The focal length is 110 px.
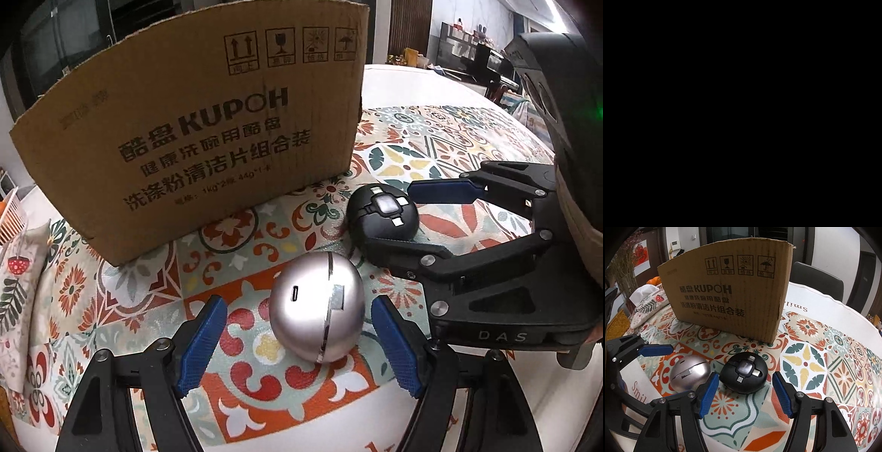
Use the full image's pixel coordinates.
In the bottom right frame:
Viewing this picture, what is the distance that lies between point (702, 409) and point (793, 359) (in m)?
0.14

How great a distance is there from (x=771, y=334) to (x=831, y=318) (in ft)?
0.77

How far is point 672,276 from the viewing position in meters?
0.12

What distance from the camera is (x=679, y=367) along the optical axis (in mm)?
114

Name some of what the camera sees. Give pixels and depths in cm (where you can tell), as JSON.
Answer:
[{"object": "patterned tissue holder", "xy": [648, 304]}, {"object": "dark chair", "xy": [816, 280], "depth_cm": 44.1}, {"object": "patterned tablecloth", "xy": [821, 369], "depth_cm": 13.9}, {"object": "black round cable gadget", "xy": [744, 374]}]

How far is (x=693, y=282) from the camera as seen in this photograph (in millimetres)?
121

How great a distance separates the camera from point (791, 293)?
0.31 m

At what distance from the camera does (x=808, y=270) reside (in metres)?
0.44

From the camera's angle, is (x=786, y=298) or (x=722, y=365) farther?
(x=786, y=298)

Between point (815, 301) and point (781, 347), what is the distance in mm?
273

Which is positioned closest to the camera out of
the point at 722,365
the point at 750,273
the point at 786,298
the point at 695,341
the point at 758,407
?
the point at 750,273

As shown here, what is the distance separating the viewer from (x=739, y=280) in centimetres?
10.2

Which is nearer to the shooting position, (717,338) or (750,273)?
(750,273)

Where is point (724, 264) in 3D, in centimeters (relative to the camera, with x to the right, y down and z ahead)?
(-2.2, -8.9, 9.0)

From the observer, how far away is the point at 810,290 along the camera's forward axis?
1.174ft

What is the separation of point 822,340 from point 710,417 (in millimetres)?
236

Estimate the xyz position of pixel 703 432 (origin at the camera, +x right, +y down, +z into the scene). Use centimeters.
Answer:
(-5.1, 10.5, 9.0)

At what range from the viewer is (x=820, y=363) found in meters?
0.14
